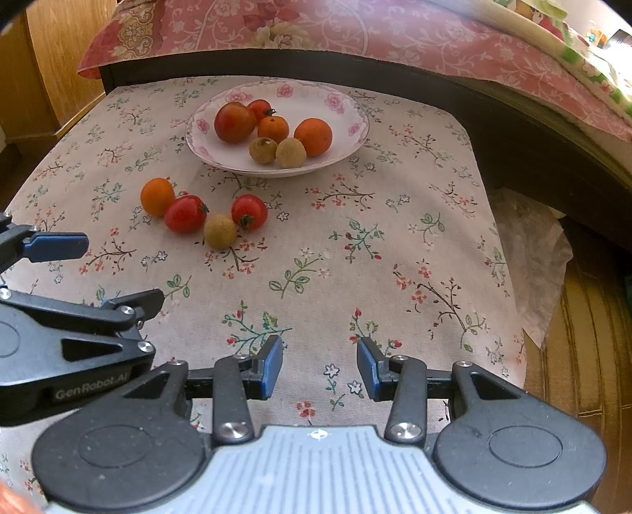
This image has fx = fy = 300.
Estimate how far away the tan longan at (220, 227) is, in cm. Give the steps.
Physical size ≈ 2.7 cm
Opposite edges: (220, 214), (220, 250)
Apparent size = 250 − 214 = 36 px
Distance = focal length × physical size / apparent size = 300 × 2.7 / 36 = 22.5 cm
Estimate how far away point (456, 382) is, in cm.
7.7
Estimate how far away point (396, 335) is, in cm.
19.6
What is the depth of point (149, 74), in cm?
35.0
